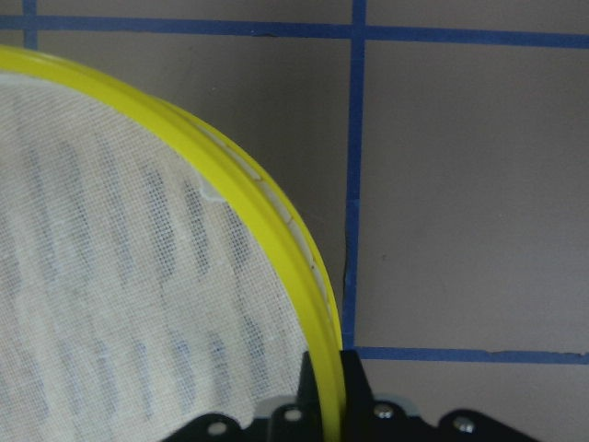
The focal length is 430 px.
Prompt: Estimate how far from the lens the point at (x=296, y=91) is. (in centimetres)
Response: Roughly 30.8 centimetres.

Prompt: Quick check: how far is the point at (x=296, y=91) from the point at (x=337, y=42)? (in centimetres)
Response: Roughly 4.5 centimetres.

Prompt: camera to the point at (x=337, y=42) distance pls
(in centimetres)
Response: Roughly 30.4 centimetres.

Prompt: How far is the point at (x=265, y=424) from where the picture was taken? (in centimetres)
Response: Roughly 11.4 centimetres.

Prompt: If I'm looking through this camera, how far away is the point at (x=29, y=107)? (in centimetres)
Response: Roughly 14.9 centimetres.

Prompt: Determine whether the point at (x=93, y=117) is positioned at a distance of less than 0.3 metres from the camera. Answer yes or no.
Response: Yes.

